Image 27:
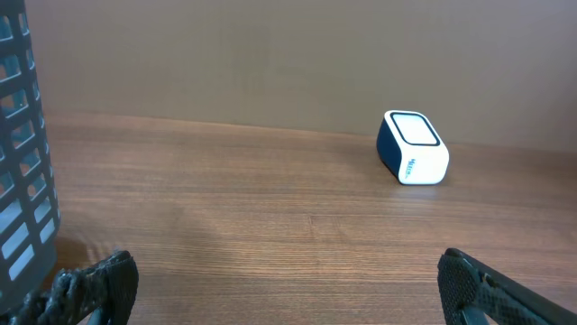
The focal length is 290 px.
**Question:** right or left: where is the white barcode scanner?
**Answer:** Right.

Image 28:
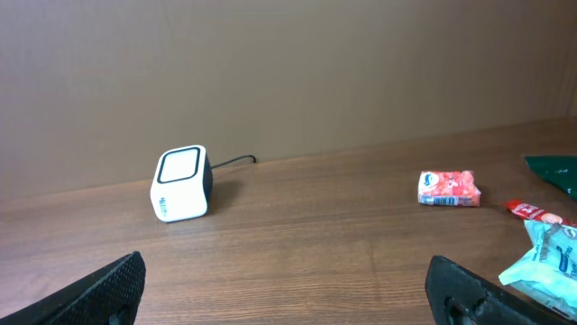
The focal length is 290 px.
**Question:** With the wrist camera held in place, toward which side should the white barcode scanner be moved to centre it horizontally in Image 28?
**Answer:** Right.

